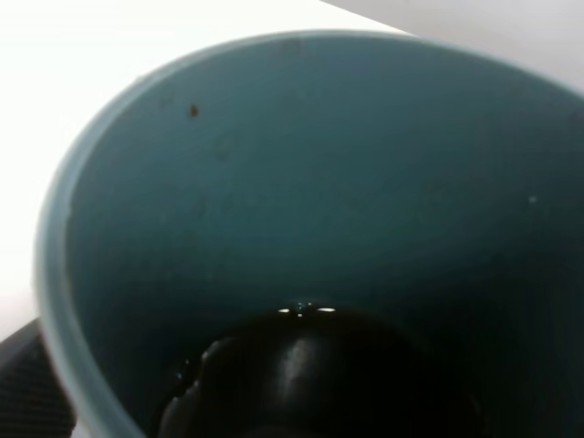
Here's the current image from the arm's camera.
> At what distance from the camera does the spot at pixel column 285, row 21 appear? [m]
about 0.276 m
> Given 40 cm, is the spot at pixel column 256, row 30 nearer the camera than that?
yes
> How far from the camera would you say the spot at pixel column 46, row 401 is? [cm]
about 10.5 cm
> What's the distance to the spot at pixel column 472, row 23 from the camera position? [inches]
about 12.3 in
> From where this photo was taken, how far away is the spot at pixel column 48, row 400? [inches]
about 4.2 in
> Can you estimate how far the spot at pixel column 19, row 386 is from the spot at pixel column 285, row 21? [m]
about 0.225 m
